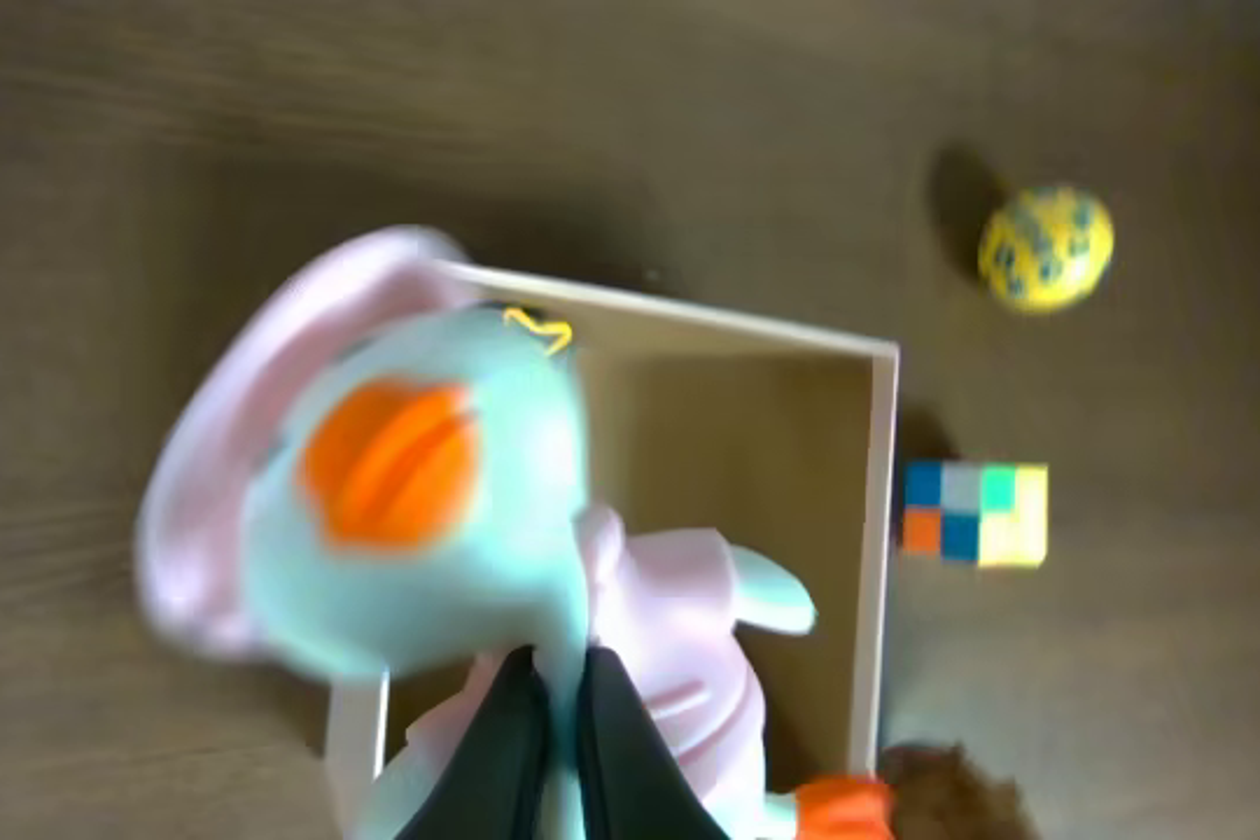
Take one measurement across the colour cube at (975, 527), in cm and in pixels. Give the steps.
Real span ≈ 5.0 cm
Endpoints: (975, 465), (975, 563)
Span in pixels = 563 - 465 = 98 px
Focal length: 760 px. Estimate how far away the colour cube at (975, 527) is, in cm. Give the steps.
Depth = focal length * real span / span in pixels = 760 * 5.0 / 98 = 38.8 cm
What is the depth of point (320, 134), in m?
0.313
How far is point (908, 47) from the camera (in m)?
0.445
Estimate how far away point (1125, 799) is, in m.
0.501
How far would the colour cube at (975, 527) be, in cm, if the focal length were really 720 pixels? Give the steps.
Depth = focal length * real span / span in pixels = 720 * 5.0 / 98 = 36.7 cm
